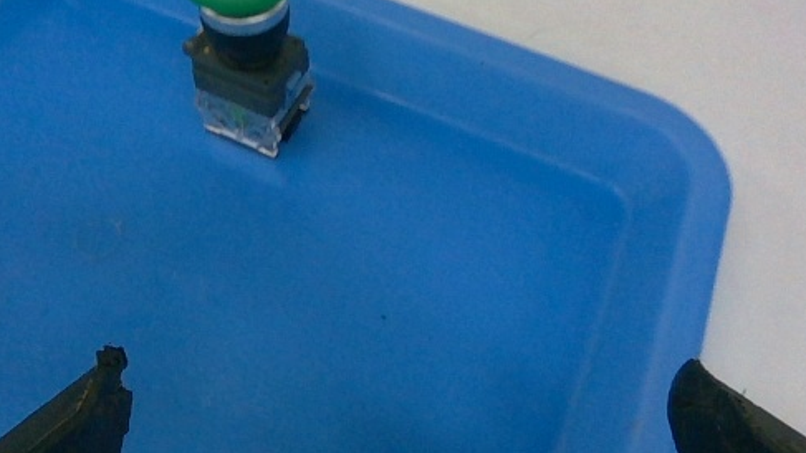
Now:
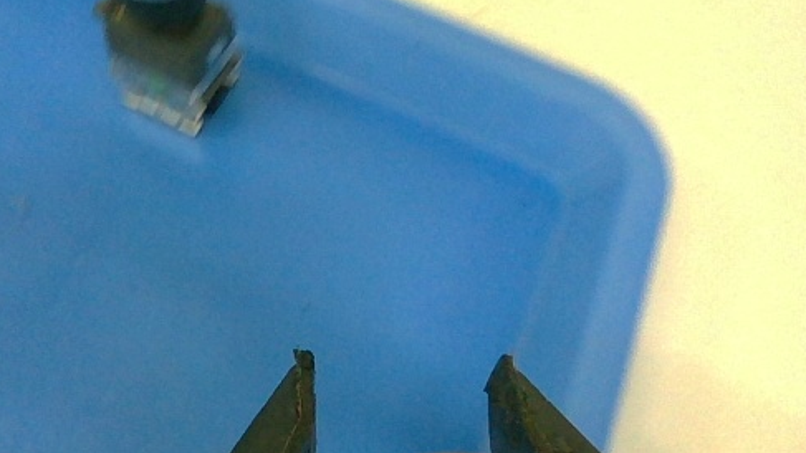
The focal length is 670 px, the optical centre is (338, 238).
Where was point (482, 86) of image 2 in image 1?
[544, 104]
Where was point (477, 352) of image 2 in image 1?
[551, 357]
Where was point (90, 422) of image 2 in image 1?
[190, 424]
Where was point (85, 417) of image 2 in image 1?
[185, 420]
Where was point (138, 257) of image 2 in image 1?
[226, 271]
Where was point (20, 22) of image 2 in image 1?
[109, 60]
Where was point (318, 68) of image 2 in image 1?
[385, 93]
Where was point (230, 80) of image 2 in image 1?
[304, 107]
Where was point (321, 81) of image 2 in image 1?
[388, 105]
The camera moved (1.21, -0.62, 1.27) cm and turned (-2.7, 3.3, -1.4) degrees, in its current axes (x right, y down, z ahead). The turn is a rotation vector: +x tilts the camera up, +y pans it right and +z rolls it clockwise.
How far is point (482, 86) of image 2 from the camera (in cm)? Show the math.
In image 1: (544, 104)
Lens distortion: small
Corrected for the turn = (544, 104) rotated by (2.7, -3.3, 1.4) degrees = (508, 78)
Parallax in x = 508 − 482 = 26 px
Pixels from centre = 508 − 338 = 170 px
Depth = (focal length × move right − pixels from centre × move ahead) / parallax = (670 × 1.21 − 170 × 1.27) / 26 = (810.7 − 215.9) / 26 = 594.8 / 26 = 22.9 cm
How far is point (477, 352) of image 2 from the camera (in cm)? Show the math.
In image 1: (551, 357)
Lens distortion: small
Corrected for the turn = (551, 357) rotated by (2.7, -3.3, 1.4) degrees = (505, 328)
Parallax in x = 505 − 477 = 28 px
Pixels from centre = 505 − 338 = 167 px
Depth = (focal length × move right − pixels from centre × move ahead) / parallax = (670 × 1.21 − 167 × 1.27) / 28 = (810.7 − 212.09) / 28 = 598.61 / 28 = 21.4 cm
